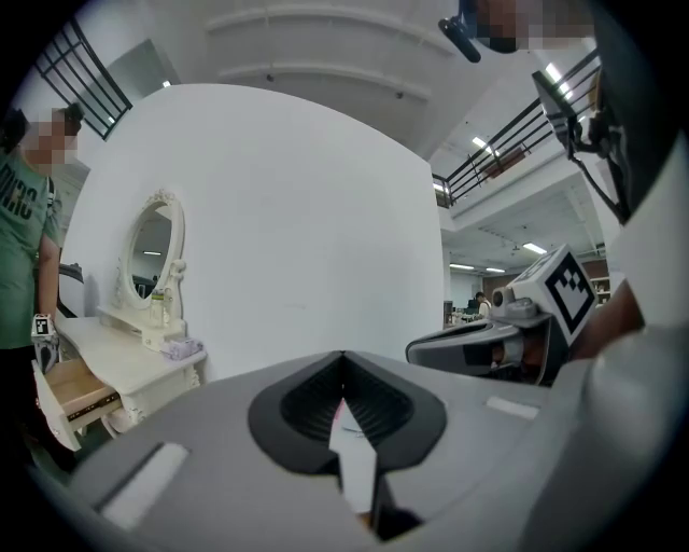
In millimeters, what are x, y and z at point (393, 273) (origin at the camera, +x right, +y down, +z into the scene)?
(253, -13, 807)

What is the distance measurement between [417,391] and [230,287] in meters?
0.825

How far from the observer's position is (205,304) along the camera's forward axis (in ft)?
2.078

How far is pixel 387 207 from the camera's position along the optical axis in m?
0.851

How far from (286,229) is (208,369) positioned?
80.2 cm

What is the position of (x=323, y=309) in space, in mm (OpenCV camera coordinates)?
(-92, 156, 728)

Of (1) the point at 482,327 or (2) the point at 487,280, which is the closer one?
(1) the point at 482,327

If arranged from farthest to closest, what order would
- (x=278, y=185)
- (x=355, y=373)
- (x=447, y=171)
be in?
(x=447, y=171) → (x=278, y=185) → (x=355, y=373)

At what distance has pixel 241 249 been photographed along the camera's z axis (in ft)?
2.284

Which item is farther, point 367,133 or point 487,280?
point 487,280

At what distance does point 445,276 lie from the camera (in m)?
4.186

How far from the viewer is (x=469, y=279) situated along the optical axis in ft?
17.174

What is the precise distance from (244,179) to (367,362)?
1029 millimetres

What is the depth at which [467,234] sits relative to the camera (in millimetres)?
3019

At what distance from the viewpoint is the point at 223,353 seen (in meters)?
0.622

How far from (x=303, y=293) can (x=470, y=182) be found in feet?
13.378

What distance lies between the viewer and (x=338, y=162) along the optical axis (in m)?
0.839
